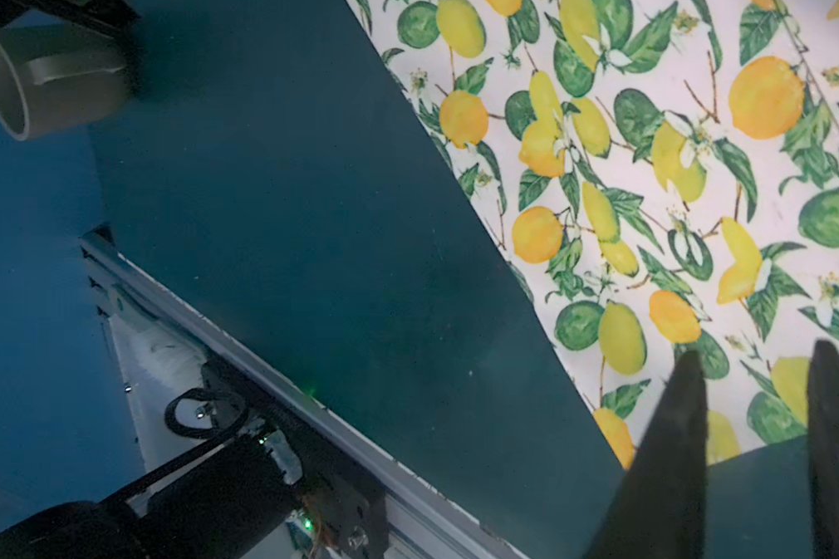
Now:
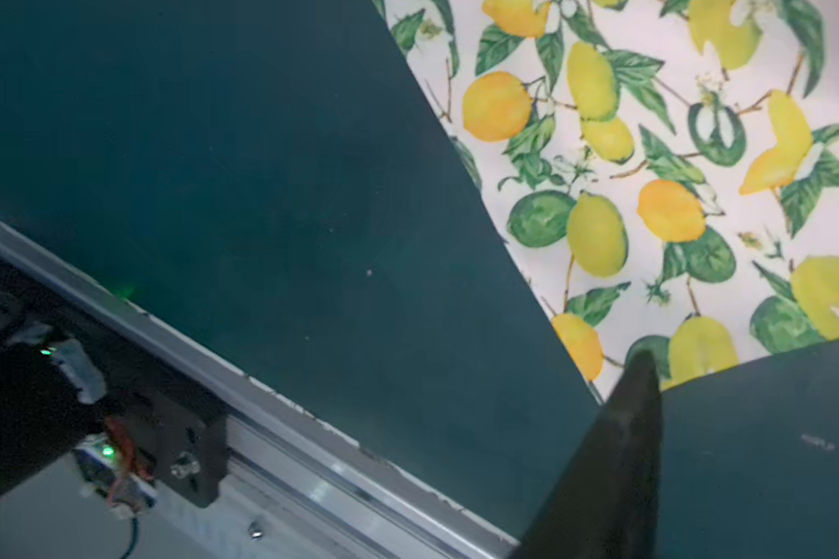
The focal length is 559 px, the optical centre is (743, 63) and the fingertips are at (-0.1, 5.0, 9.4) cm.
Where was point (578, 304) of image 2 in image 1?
[611, 399]
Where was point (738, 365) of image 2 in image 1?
[740, 454]
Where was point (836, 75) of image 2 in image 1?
[768, 202]
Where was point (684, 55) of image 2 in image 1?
[655, 191]
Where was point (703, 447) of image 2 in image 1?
[741, 530]
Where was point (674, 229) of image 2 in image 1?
[678, 332]
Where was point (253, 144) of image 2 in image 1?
[381, 272]
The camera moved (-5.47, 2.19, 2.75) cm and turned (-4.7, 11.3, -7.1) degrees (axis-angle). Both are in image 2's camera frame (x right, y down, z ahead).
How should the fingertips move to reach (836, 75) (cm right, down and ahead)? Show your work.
In image 1: (768, 202)
Lens distortion: small
Corrected for the turn = (768, 202) rotated by (4.7, -11.3, 7.1) degrees = (643, 151)
Disparity in x = 643 - 836 = -193 px
Pixels from centre = 643 - 743 = -100 px
Depth = (focal length * move right - pixels from centre * move ahead) / disparity = (559 * (-5.47) - (-100) * 2.75) / (-193) = (-3057.73 - (-275)) / (-193) = -2782.73 / (-193) = 14.4 cm
Right of the camera = (x - centre x) * depth / focal length = (836 - 743) * 14.4 / 559 = 2.4 cm
Down from the camera = (y - centre y) * depth / focal length = (75 - 63) * 14.4 / 559 = 0.3 cm
From the fingertips = (right, down, depth) - fingertips = (2.4, 0.3, 14.4) - (-0.1, 5.0, 9.4) = (2.5, -4.7, 5.0) cm
Between the fingers? no
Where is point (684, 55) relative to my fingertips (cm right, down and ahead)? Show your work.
In image 1: (655, 191)
Lens distortion: small
Corrected for the turn = (655, 191) rotated by (4.7, -11.3, 7.1) degrees = (526, 130)
Disparity in x = 526 - 684 = -158 px
Pixels from centre = 526 - 743 = -217 px
Depth = (focal length * move right - pixels from centre * move ahead) / disparity = (559 * (-5.47) - (-217) * 2.75) / (-158) = (-3057.73 - (-596.75)) / (-158) = -2460.98 / (-158) = 15.6 cm
Right of the camera = (x - centre x) * depth / focal length = (684 - 743) * 15.6 / 559 = -1.6 cm
Down from the camera = (y - centre y) * depth / focal length = (55 - 63) * 15.6 / 559 = -0.2 cm
From the fingertips = (right, down, depth) - fingertips = (-1.6, -0.2, 15.6) - (-0.1, 5.0, 9.4) = (-1.5, -5.2, 6.2) cm
Between the fingers? no
